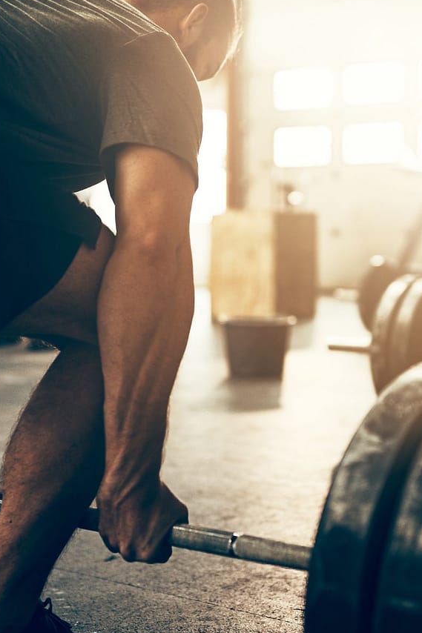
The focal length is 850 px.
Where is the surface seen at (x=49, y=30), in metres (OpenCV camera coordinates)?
(-0.18, -0.31, 0.94)

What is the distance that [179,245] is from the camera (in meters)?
0.94

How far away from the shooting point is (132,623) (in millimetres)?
1127

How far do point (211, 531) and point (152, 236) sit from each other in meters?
0.31

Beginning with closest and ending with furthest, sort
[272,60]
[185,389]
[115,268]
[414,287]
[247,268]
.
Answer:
1. [115,268]
2. [414,287]
3. [185,389]
4. [247,268]
5. [272,60]

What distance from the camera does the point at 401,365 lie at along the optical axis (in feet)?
7.98

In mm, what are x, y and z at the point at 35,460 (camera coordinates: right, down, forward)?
(-199, 164, 973)

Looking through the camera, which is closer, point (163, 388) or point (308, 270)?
point (163, 388)

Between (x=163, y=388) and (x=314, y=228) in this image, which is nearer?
(x=163, y=388)

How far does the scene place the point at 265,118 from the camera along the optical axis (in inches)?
389

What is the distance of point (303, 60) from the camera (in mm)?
9523

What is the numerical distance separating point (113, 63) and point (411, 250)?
393 centimetres

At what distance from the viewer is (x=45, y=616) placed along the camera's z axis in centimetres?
97

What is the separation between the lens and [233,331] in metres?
3.32

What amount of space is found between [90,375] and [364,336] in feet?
13.4

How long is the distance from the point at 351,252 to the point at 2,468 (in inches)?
351

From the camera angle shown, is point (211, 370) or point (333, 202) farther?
point (333, 202)

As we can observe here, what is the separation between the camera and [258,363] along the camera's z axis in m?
3.35

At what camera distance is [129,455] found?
0.90 meters

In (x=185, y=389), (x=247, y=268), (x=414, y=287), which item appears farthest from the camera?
(x=247, y=268)

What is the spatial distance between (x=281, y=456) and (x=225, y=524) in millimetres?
561

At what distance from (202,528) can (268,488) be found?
3.02 feet

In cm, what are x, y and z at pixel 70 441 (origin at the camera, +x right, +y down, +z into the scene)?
(-16, 14, 98)
